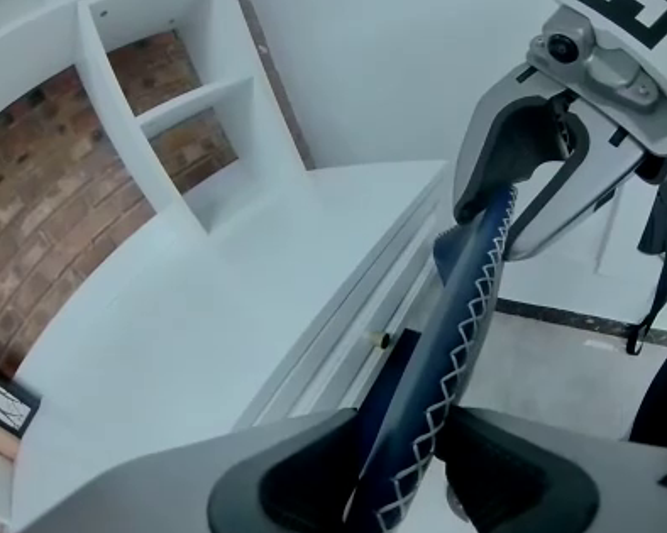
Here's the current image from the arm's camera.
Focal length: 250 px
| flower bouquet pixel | not found |
| broad white bench position in the image | (183, 332) |
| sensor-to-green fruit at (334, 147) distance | no green fruit in this image |
